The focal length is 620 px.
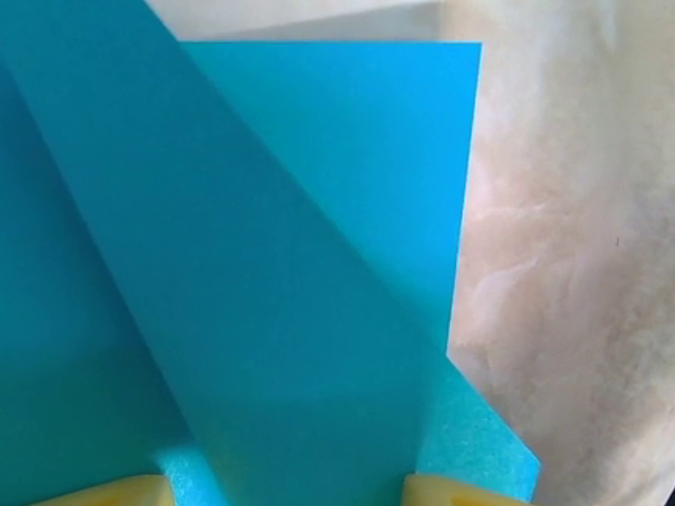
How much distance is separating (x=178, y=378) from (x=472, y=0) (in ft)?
0.260

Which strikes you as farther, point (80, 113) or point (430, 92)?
point (430, 92)

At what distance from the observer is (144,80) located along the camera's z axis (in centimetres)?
6.3

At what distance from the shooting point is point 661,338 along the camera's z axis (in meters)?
0.199

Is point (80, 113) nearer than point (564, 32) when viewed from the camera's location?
Yes

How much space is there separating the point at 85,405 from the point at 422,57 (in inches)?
2.87

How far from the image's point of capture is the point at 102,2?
0.060 meters

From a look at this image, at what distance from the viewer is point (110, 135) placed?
2.48 inches

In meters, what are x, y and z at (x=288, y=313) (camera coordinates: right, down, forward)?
(-0.006, 0.008, 0.076)

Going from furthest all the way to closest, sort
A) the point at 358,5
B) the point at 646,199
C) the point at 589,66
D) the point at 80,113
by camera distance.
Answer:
the point at 646,199 > the point at 589,66 > the point at 358,5 > the point at 80,113

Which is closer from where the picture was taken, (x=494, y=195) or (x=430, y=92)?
(x=430, y=92)

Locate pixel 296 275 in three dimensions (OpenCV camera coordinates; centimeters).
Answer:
(-0.5, 0.3, 7.6)

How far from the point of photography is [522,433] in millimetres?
156

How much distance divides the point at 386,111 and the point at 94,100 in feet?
0.161

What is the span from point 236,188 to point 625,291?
0.454 feet

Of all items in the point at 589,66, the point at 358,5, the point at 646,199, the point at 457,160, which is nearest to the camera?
the point at 358,5

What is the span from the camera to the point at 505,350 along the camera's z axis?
0.141 meters

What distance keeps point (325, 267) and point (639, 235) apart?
4.89 inches

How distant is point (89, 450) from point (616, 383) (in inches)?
6.23

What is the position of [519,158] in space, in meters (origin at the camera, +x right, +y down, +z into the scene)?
(0.036, -0.019, 0.127)

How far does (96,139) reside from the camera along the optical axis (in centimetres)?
6.3

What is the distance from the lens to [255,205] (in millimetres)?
72

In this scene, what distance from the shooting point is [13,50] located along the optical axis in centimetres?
5.8
